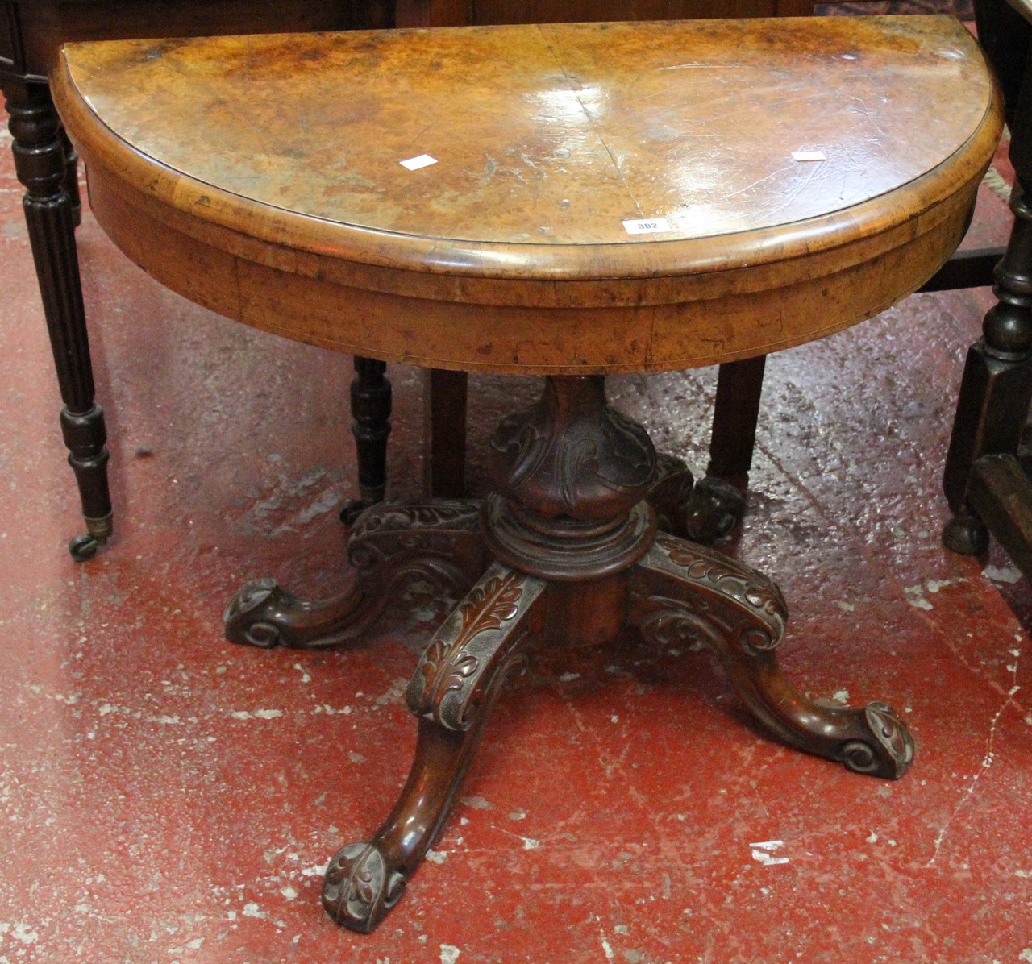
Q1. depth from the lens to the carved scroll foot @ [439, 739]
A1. about 215.9 cm

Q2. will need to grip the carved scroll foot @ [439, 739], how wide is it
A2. about 7.9 cm

